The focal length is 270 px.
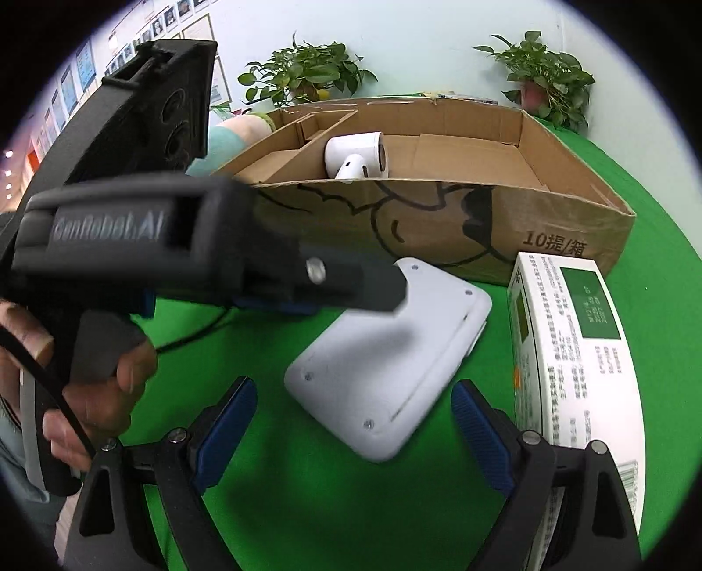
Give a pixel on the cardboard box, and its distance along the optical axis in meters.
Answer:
(439, 220), 0.150 meters

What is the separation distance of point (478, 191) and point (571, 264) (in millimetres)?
78

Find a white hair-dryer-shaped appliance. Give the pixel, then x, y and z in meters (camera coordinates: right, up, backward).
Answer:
[356,154], at (0.003, 0.147, -0.241)

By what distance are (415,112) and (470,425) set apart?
0.475 meters

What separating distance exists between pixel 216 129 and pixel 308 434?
0.301 meters

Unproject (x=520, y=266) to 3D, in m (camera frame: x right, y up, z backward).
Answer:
(0.100, 0.022, -0.140)

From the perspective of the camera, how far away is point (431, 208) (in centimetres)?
14.5

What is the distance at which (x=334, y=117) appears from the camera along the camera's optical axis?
13.66 inches

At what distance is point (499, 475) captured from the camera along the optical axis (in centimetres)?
6.3

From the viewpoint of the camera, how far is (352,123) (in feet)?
1.055

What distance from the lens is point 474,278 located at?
177 millimetres

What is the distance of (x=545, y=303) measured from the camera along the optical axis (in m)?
0.117

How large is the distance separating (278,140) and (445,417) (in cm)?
34.2

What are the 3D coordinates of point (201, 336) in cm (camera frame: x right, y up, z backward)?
(-11.6, -2.6, -18.4)

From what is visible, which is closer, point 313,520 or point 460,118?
point 313,520

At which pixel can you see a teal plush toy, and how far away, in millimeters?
(224, 141), 224 millimeters

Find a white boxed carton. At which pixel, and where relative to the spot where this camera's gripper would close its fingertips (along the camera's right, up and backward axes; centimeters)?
[571,352], offset (10.3, 1.3, 3.1)

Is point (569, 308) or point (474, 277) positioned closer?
point (569, 308)

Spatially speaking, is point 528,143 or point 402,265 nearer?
point 402,265

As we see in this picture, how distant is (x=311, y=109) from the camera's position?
1.359 feet

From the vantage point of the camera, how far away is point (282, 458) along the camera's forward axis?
0.403 ft
